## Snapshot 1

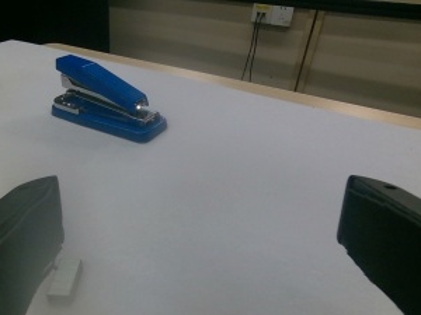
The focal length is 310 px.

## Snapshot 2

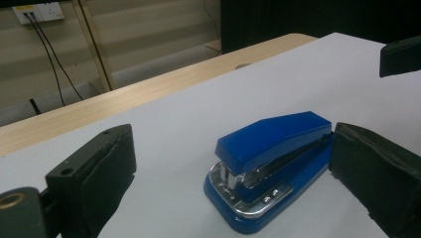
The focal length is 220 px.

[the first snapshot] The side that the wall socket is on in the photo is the right.
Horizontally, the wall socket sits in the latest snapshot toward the left.
